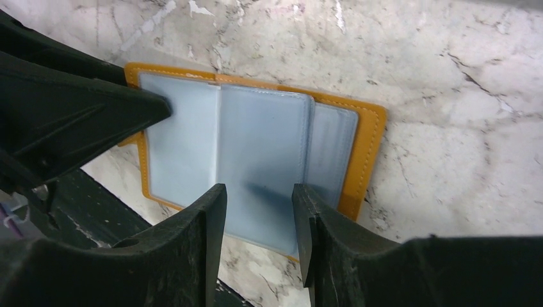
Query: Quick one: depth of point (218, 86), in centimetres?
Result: ~16.3cm
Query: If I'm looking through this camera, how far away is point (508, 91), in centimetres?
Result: ~11.0cm
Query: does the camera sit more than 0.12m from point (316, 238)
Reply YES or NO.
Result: NO
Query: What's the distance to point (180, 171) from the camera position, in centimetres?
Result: ~19.5cm
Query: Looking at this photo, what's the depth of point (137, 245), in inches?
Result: ~2.8in
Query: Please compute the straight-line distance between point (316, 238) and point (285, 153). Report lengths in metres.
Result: ~0.071m
